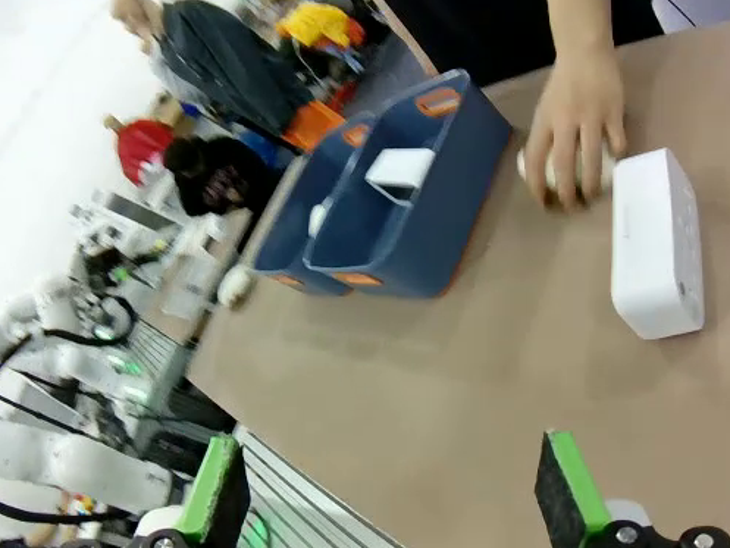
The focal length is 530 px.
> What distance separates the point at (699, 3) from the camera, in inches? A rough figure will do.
60 in.
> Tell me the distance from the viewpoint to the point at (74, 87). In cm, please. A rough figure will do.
395 cm.
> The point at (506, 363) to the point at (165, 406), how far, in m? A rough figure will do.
1.99 m.
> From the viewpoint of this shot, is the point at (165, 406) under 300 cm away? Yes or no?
Yes.
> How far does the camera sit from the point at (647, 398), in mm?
336 mm.
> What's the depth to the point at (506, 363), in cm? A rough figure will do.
46 cm.
